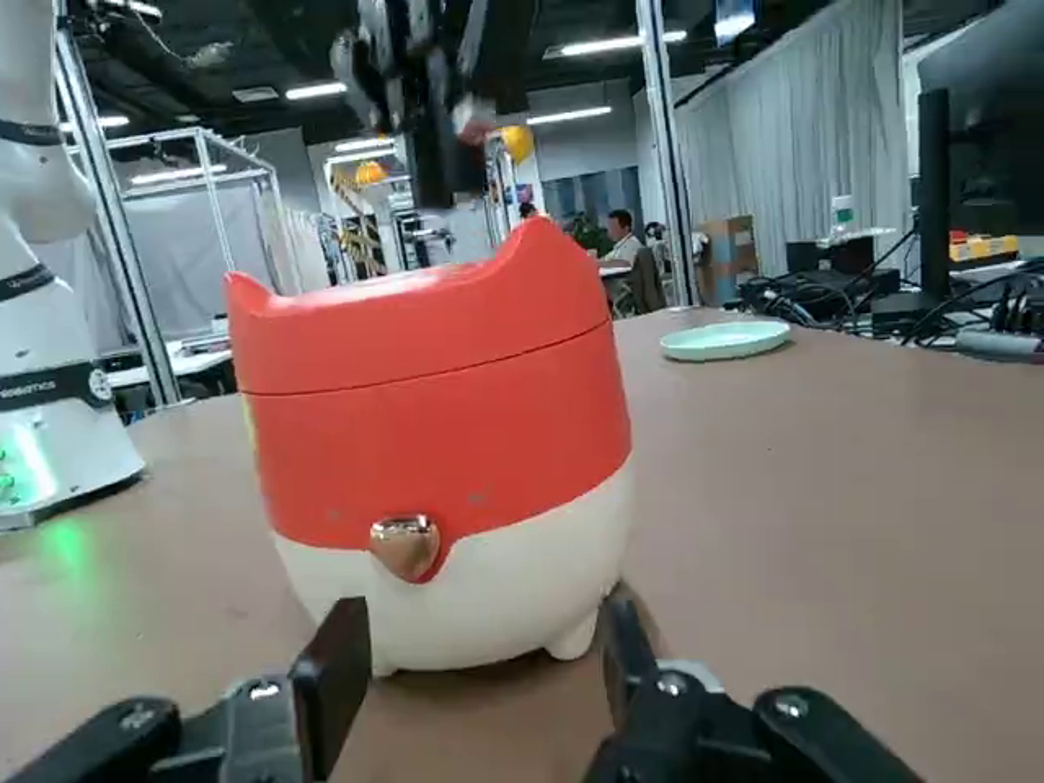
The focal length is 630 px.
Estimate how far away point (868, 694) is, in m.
0.232
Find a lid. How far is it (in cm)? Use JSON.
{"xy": [426, 322], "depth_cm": 21.4}
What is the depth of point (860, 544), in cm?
33.4
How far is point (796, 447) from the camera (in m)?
0.486
